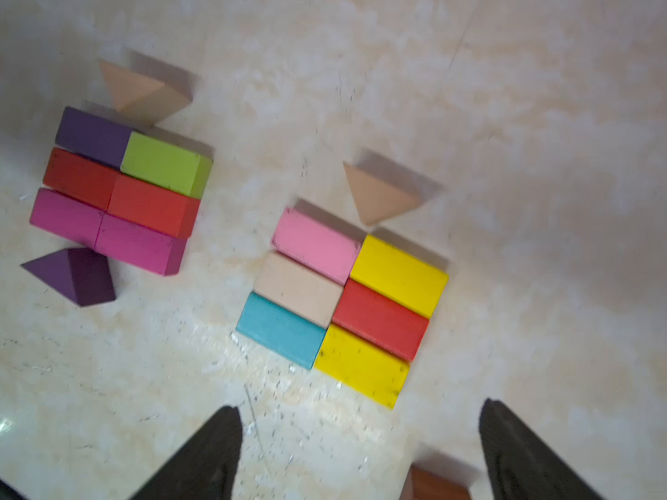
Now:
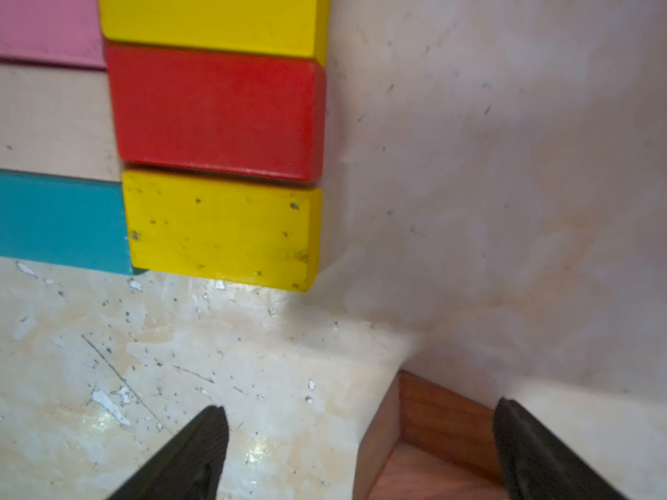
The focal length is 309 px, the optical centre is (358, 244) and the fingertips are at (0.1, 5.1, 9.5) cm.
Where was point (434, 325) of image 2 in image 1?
[442, 446]
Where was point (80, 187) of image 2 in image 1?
[305, 323]
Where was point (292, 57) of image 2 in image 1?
[421, 315]
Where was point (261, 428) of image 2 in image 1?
[324, 478]
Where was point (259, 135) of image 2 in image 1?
[397, 336]
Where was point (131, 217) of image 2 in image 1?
[324, 344]
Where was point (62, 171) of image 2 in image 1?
[301, 313]
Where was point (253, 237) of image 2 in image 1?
[377, 375]
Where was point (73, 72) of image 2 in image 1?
[329, 281]
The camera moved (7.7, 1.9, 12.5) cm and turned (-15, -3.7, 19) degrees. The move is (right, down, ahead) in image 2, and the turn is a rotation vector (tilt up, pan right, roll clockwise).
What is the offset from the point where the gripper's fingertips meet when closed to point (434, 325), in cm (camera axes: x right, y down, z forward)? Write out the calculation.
In image 1: (442, 446)
Lens distortion: small, but non-square pixels can throw off triangulation
Estimated depth ≈ 11.6 cm
Right of the camera ≈ 2.9 cm
Down from the camera ≈ 2.8 cm
From the fingertips = (right, down, depth) − fingertips = (2.9, 2.8, 11.6) − (0.1, 5.1, 9.5) = (2.8, -2.3, 2.1) cm
Would closing now pinch that exact spot? no
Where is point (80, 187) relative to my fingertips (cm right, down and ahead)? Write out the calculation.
In image 1: (305, 323)
Lens distortion: small
Without the rotation = (305, 323) rotated by (15, 3.7, -19) degrees = (341, 251)
Shift in x = 341 − 80 = 261 px
Pixels from centre = 341 − 358 = -17 px
Depth = (focal length × move right − pixels from centre × move ahead) / shift = (309 × 7.7 − (-17) × 12.5) / 261 = (2379.3 − (-212.5)) / 261 = 2591.8 / 261 = 9.9 cm
Right of the camera = (x − centre x) × depth / focal length = (80 − 358) × 9.9 / 309 = -8.9 cm
Down from the camera = (y − centre y) × depth / focal length = (187 − 244) × 9.9 / 309 = -1.8 cm
From the fingertips = (right, down, depth) − fingertips = (-8.9, -1.8, 9.9) − (0.1, 5.1, 9.5) = (-9.0, -6.9, 0.4) cm
Would closing now pinch that exact spot? no
